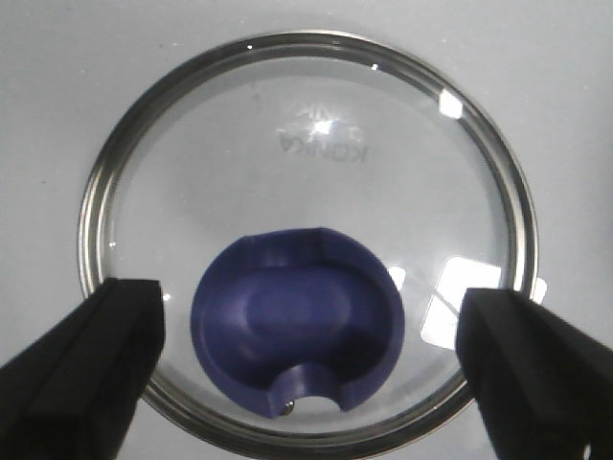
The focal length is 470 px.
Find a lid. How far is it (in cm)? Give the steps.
Position in the image: (305, 128)
Endpoints: (196, 435), (409, 55)
Apparent span = sqrt((409 - 196)^2 + (435 - 55)^2) = 436 px
Physical span ≈ 17.5 cm
Distance from the camera = focal length * physical span / apparent span = 470 * 17.5 / 436 = 18.9 cm
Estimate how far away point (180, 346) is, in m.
0.200
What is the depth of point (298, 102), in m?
0.177
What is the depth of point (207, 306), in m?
0.134
